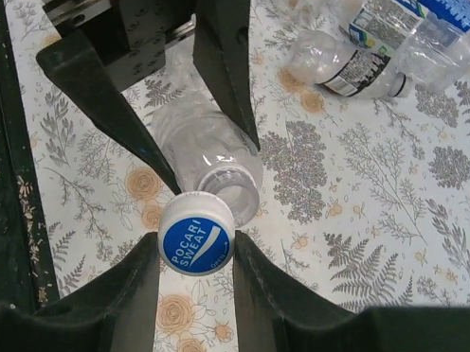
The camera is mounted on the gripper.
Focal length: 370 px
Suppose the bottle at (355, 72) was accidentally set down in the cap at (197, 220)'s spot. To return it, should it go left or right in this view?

Right.

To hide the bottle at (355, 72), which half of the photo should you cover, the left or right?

Right.

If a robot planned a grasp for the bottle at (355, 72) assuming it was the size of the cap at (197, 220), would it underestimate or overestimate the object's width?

Underestimate.

